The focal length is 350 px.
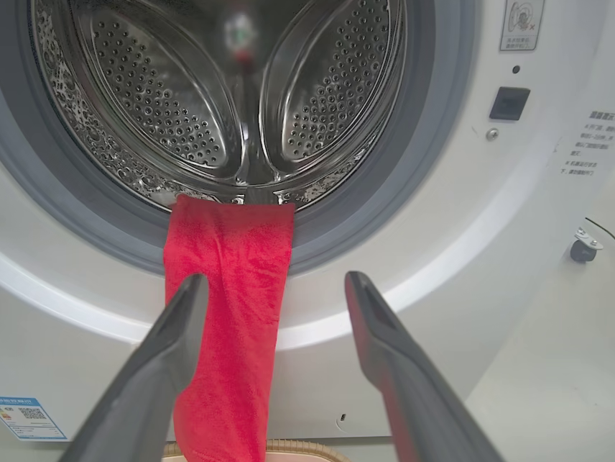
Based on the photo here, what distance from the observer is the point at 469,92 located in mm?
216

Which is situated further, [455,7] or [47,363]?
[47,363]

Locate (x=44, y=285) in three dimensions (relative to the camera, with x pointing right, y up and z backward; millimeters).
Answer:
(-211, -44, -263)

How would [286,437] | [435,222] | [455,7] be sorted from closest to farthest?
[455,7] < [435,222] < [286,437]

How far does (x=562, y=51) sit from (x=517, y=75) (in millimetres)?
24

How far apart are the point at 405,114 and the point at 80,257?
0.254 meters

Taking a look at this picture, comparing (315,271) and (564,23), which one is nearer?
(564,23)

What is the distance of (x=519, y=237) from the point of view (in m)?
0.276

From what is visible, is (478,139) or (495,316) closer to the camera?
(478,139)

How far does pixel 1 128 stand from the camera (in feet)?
0.642

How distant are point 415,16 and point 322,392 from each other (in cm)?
34.7

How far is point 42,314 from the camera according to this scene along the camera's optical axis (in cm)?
26.1

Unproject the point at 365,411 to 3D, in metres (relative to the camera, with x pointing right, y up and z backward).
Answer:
(0.066, -0.208, -0.422)

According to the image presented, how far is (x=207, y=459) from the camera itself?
29.8 centimetres

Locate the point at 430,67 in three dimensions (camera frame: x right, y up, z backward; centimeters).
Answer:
(7.0, 9.3, -20.6)

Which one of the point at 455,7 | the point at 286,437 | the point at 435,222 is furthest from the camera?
the point at 286,437

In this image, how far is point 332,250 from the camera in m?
0.269

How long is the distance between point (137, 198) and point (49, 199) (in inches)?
2.45

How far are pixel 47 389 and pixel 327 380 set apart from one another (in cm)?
27.9

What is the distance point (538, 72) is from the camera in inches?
7.99

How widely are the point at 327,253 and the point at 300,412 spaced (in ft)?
0.759

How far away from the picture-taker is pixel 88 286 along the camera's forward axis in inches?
10.72

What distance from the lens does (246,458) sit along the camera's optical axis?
0.971 feet
